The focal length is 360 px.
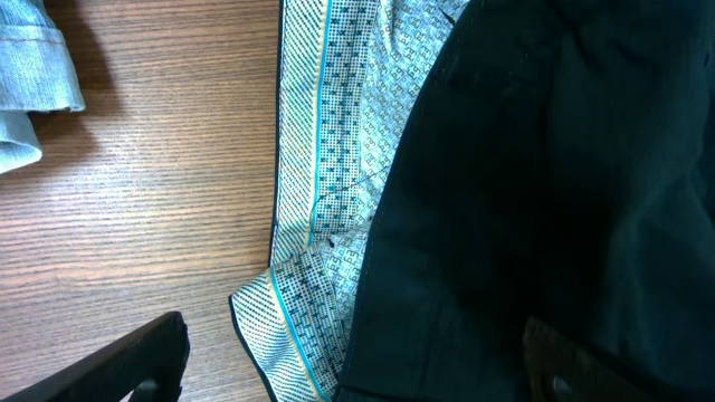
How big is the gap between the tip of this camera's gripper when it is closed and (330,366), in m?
0.104

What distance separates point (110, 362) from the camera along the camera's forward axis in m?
0.067

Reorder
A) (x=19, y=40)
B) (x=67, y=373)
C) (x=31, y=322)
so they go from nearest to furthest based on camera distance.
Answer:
1. (x=67, y=373)
2. (x=19, y=40)
3. (x=31, y=322)

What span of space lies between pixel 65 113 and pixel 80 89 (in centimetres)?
1.3

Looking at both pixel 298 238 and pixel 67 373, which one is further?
pixel 298 238

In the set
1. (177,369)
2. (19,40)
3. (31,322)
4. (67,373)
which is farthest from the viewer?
(31,322)

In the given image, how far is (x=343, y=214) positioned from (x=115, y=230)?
0.115 m

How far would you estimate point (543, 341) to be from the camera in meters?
0.085

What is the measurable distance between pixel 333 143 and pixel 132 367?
0.138 m

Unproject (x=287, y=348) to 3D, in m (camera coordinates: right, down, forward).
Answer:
(-0.033, 0.069, 0.170)

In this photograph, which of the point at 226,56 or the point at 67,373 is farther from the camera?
the point at 226,56

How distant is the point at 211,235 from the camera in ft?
0.620

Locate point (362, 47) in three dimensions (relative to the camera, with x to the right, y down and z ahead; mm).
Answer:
(2, -76, 179)

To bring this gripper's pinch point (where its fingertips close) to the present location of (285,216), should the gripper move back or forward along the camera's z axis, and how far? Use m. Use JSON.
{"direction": "forward", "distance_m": 0.096}

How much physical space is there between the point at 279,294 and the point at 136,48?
13.8 centimetres

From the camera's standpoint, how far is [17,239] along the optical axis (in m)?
0.171

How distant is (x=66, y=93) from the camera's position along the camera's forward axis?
5.89 inches

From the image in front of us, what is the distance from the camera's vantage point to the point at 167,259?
0.185 m

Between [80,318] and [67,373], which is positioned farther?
[80,318]

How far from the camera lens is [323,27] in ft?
0.558

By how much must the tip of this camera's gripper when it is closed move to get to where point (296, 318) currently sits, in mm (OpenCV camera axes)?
(-26, 18, 66)

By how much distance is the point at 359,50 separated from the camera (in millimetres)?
179

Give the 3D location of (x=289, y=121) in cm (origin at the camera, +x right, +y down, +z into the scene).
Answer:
(-3.5, -4.1, 18.5)

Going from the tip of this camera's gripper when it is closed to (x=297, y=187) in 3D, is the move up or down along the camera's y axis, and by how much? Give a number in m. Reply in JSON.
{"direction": "up", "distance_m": 0.042}

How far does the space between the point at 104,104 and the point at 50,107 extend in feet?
0.097

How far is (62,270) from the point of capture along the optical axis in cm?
17.6

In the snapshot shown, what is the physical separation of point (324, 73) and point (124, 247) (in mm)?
133
